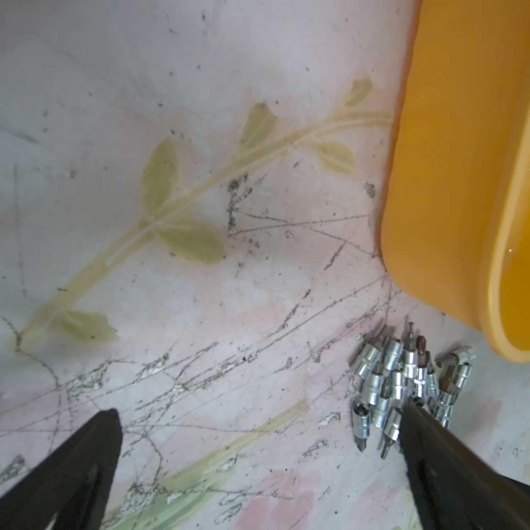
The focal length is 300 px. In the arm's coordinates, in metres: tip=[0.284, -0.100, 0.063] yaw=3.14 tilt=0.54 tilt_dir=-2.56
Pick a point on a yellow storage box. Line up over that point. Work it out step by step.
Yellow storage box: at (508, 148)
Where the gripper would land: (213, 357)
Offset right in the picture ≈ 0.084 m
Offset up in the picture ≈ 0.082 m
Picture right, in the arm's axes = (cos(yaw), sin(yaw)) = (cos(3.14), sin(3.14)) = (-1.000, 0.002)
Picture up, in the arm's axes = (-sin(yaw), cos(yaw)) = (-0.002, -1.000)
Move = offset right * picture right + offset up * picture up = 0.084 * (-1.000, 0.002) + 0.082 * (-0.002, -1.000) = (-0.084, -0.082) m
New position = tip + move = (0.284, -0.100) + (-0.084, -0.082) = (0.200, -0.182) m
Distance to move = sqrt((-0.084)^2 + (-0.082)^2) = 0.117 m
Lined up before moving (within 0.02 m)? 0.117 >= 0.02, so no
